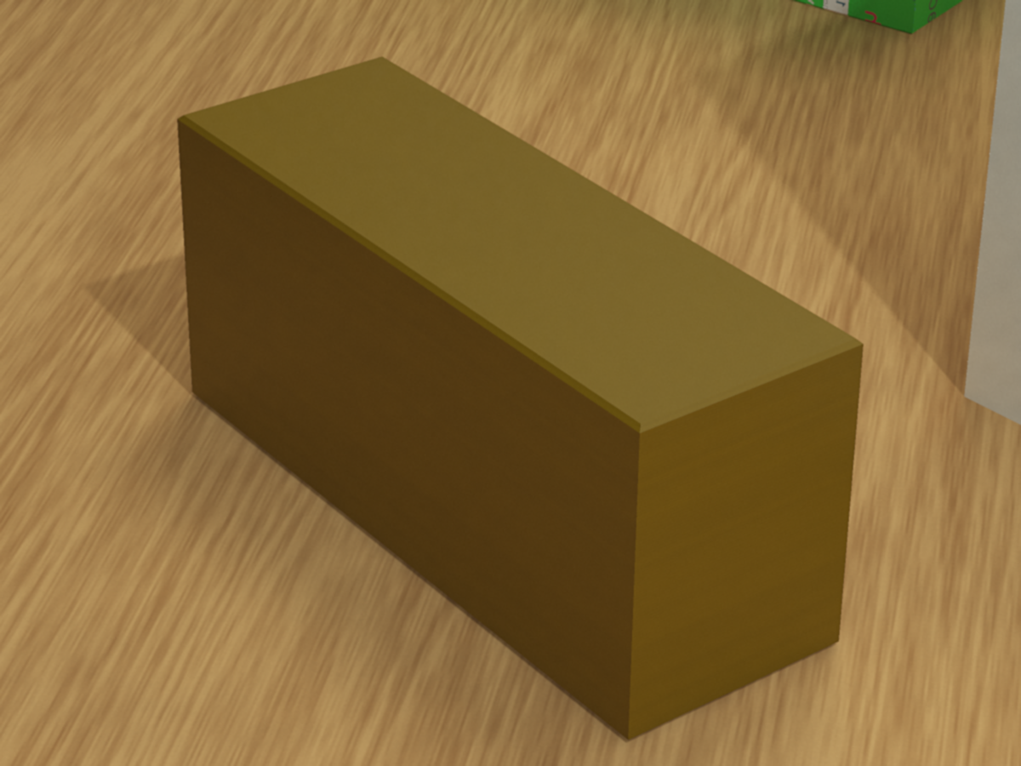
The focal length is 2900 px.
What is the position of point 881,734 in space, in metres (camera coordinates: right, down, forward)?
(0.061, 0.058, 0.479)

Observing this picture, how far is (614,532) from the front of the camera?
1.509 ft

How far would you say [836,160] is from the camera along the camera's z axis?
2.171ft

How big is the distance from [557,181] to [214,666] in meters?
0.105

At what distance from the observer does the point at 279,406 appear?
541 mm

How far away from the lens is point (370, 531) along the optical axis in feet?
1.728

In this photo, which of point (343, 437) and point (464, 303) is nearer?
point (464, 303)

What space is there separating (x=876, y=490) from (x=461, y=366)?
10.0cm

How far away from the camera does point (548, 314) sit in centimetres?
47.5

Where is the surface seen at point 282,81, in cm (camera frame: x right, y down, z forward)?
(-5.5, -7.2, 69.5)

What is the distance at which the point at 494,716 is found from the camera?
48.3 centimetres

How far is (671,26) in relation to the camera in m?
0.725

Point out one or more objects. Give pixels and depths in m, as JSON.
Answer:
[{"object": "block", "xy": [522, 386], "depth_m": 0.469}]

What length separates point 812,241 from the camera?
0.628 meters

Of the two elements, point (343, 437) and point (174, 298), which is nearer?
point (343, 437)

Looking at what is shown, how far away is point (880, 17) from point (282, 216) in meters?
0.254

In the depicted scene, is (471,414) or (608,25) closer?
(471,414)

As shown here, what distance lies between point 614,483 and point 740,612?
39mm
